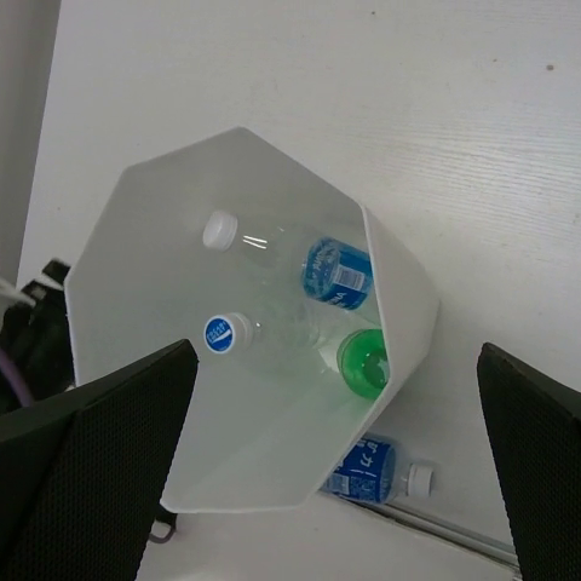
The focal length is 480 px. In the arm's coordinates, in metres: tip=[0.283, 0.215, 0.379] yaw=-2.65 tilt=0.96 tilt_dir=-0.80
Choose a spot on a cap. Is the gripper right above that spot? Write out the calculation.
Cap: pixel (420, 472)
Spot straight below the gripper: (476, 322)
Error right in the image ≈ -0.049 m
Error up in the image ≈ -0.152 m
Image right, in the arm's axes = (cos(yaw), sin(yaw)) = (cos(-2.65), sin(-2.65)) = (-0.882, -0.472)
Image up, in the arm's axes = (-sin(yaw), cos(yaw)) = (0.472, -0.882)
Move = error right × image right + error up × image up = -0.049 × (-0.882, -0.472) + (-0.152) × (0.472, -0.882) = (-0.029, 0.157) m
Target = tip + move = (0.283, 0.215) + (-0.029, 0.157) = (0.254, 0.372) m
Length of the move = √((-0.029)² + 0.157²) = 0.160 m
Lined up (within 0.02 m)? 0.160 ≥ 0.02, so no
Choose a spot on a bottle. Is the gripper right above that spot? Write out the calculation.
Bottle: pixel (374, 475)
Spot straight below the gripper: (476, 322)
Error right in the image ≈ -0.089 m
Error up in the image ≈ -0.152 m
Image right, in the arm's axes = (cos(yaw), sin(yaw)) = (cos(-2.65), sin(-2.65)) = (-0.882, -0.472)
Image up, in the arm's axes = (-sin(yaw), cos(yaw)) = (0.472, -0.882)
Move = error right × image right + error up × image up = -0.089 × (-0.882, -0.472) + (-0.152) × (0.472, -0.882) = (0.007, 0.176) m
Target = tip + move = (0.283, 0.215) + (0.007, 0.176) = (0.290, 0.391) m
Length of the move = √(0.007² + 0.176²) = 0.176 m
Lined up (within 0.02 m)? 0.176 ≥ 0.02, so no
